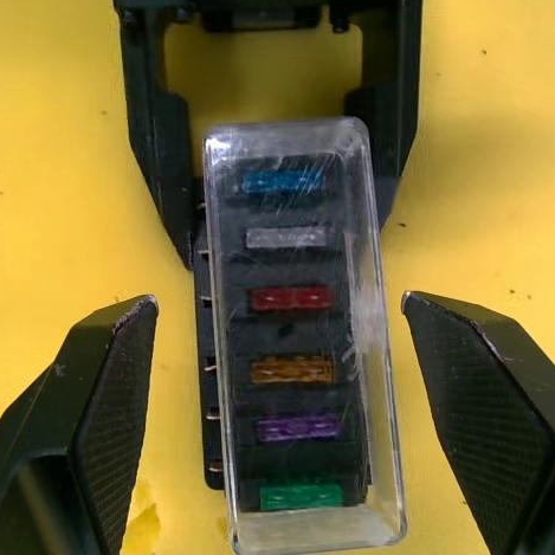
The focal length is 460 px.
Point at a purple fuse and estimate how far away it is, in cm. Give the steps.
Position in the image: (281, 430)
Edge pixels: (256, 432), (338, 424)
Apparent span = √((338 − 256)² + (432 − 424)²) = 82 px
Actual span ≈ 2.0 cm
Distance from the camera = focal length × actual span / apparent span = 460 × 2.0 / 82 = 11.2 cm
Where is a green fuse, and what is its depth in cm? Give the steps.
Position in the image: (294, 496)
Edge pixels: (261, 498), (342, 495)
Apparent span = √((342 − 261)² + (498 − 495)²) = 81 px
Actual span ≈ 2.0 cm
Distance from the camera = focal length × actual span / apparent span = 460 × 2.0 / 81 = 11.4 cm
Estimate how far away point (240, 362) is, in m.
0.11
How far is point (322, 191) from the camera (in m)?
0.11
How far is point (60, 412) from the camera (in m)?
0.06
